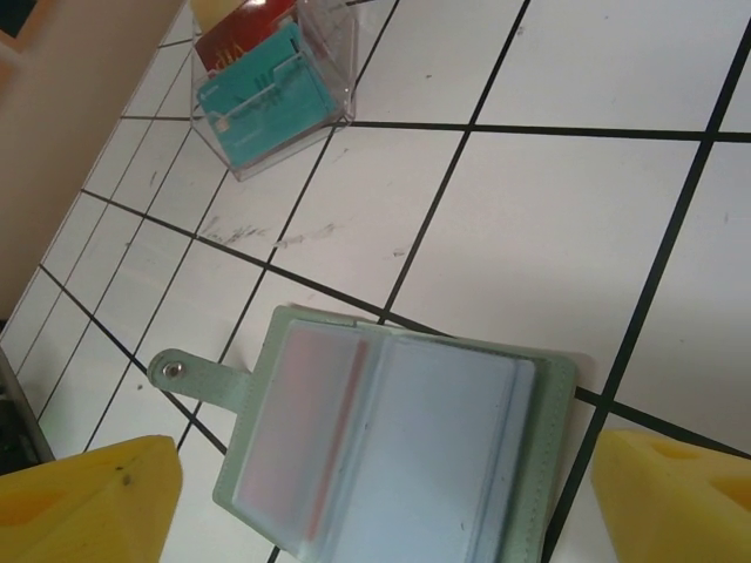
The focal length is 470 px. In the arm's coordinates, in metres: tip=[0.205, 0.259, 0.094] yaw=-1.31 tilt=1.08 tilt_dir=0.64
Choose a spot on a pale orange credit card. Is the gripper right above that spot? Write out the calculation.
Pale orange credit card: at (299, 440)
Where the gripper would land: (523, 485)
Offset right in the picture ≈ -0.097 m
Offset up in the picture ≈ 0.025 m
Picture right, in the arm's axes = (cos(yaw), sin(yaw)) = (cos(-1.31), sin(-1.31)) = (0.258, -0.966)
Picture up, in the arm's axes = (-sin(yaw), cos(yaw)) = (0.966, 0.258)
Move = offset right × picture right + offset up × picture up = -0.097 × (0.258, -0.966) + 0.025 × (0.966, 0.258) = (-0.001, 0.100) m
Target = tip + move = (0.205, 0.259) + (-0.001, 0.100) = (0.204, 0.359) m
Distance to move = √((-0.001)² + 0.100²) = 0.100 m
Lined up (within 0.02 m)? 0.100 ≥ 0.02, so no
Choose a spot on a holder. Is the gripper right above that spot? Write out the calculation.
Holder: at (276, 82)
Where the gripper would land: (523, 485)
Offset right in the picture ≈ -0.099 m
Offset up in the picture ≈ 0.226 m
Picture right, in the arm's axes = (cos(yaw), sin(yaw)) = (cos(-1.31), sin(-1.31)) = (0.258, -0.966)
Picture up, in the arm's axes = (-sin(yaw), cos(yaw)) = (0.966, 0.258)
Move = offset right × picture right + offset up × picture up = -0.099 × (0.258, -0.966) + 0.226 × (0.966, 0.258) = (0.193, 0.154) m
Target = tip + move = (0.205, 0.259) + (0.193, 0.154) = (0.398, 0.413) m
Distance to move = √(0.193² + 0.154²) = 0.247 m
Lined up (within 0.02 m)? 0.247 ≥ 0.02, so no
